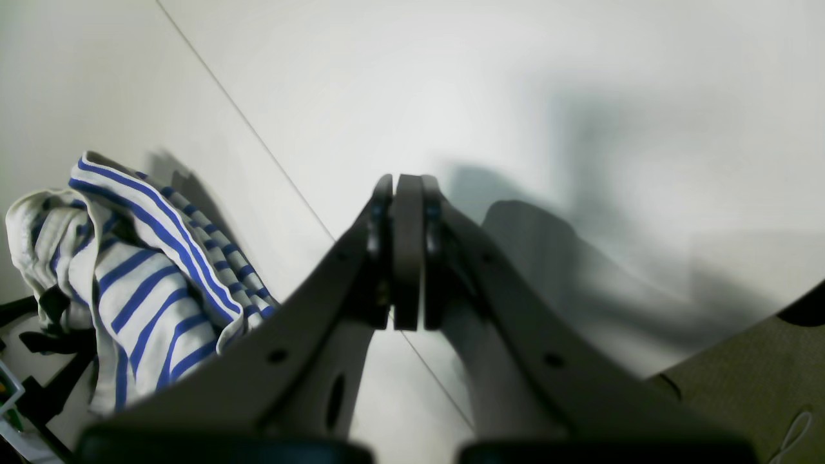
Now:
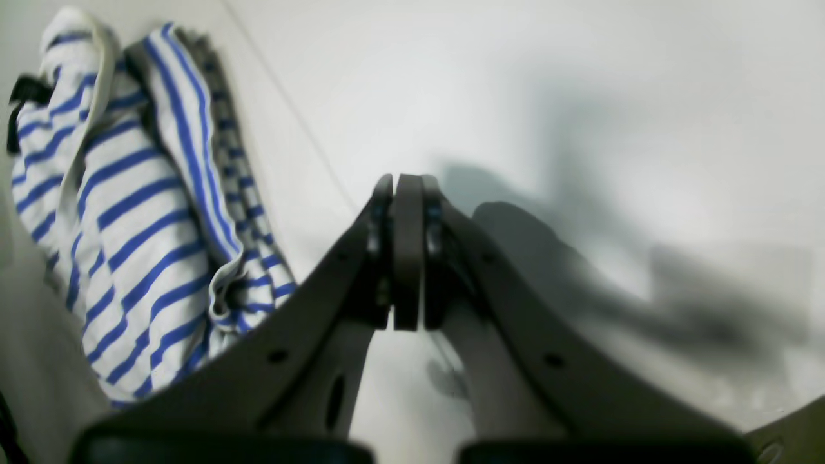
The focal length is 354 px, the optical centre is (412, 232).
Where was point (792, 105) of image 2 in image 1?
[652, 69]
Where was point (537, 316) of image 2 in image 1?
on the gripper
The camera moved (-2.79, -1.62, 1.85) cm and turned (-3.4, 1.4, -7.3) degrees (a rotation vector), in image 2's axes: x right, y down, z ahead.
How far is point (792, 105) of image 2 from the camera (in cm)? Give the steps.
Same point in image 1: (652, 69)
Lens distortion: too large to triangulate
Estimated depth ≈ 11.0 cm
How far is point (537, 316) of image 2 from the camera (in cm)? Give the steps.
Same point in image 1: it moves with the camera, so can't triangulate
Estimated depth ≈ 6.8 cm
